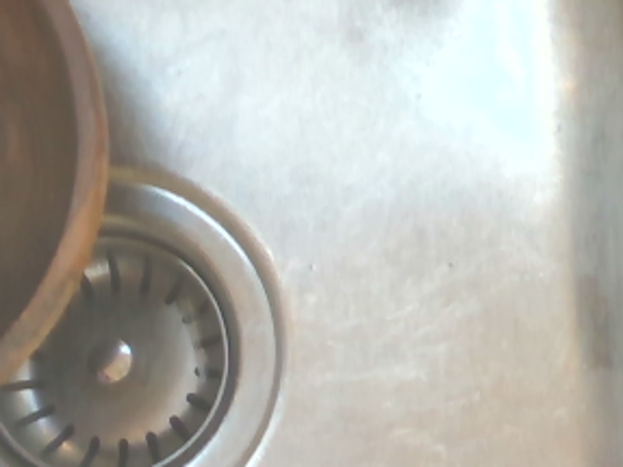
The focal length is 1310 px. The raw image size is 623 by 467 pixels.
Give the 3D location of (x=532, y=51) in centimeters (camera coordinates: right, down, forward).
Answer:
(6.6, -5.4, 39.2)

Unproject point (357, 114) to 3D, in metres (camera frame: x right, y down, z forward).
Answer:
(0.014, -0.035, 0.393)

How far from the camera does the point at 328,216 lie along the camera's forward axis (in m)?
0.390

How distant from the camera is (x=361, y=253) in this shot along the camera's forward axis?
38.8 cm

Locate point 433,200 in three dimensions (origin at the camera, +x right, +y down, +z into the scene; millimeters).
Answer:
(36, -10, 388)

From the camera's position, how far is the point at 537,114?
1.276 feet

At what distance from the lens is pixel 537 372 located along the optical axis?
37.9 centimetres

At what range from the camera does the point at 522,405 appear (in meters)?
0.379

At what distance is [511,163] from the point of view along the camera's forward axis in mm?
388

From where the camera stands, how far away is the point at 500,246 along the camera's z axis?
385 millimetres

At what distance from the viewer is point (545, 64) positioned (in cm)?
39.1

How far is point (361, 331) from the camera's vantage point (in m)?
0.385
